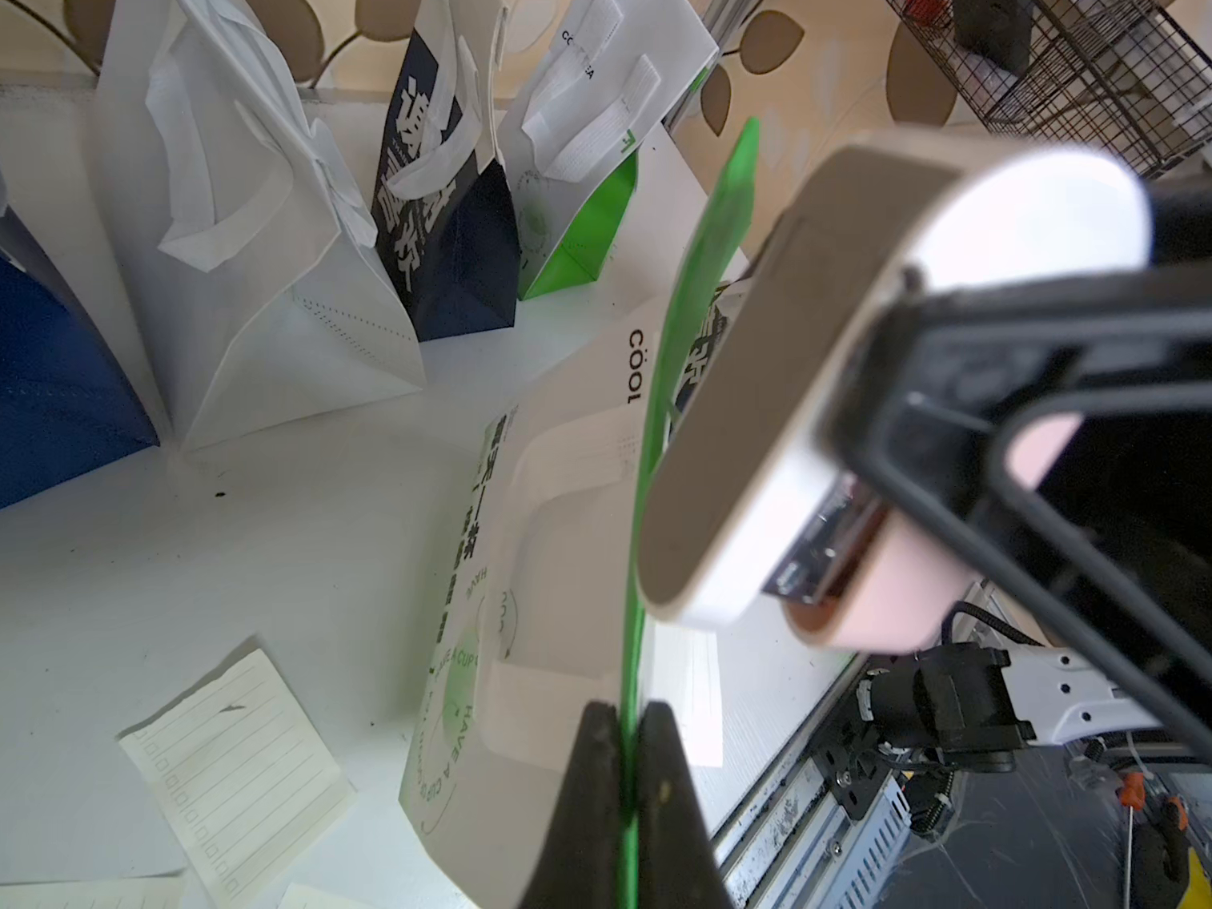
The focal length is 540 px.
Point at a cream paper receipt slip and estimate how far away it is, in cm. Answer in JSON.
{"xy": [238, 766], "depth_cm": 29.5}
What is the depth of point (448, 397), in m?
0.449
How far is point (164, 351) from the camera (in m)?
0.329
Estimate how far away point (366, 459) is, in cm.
39.6
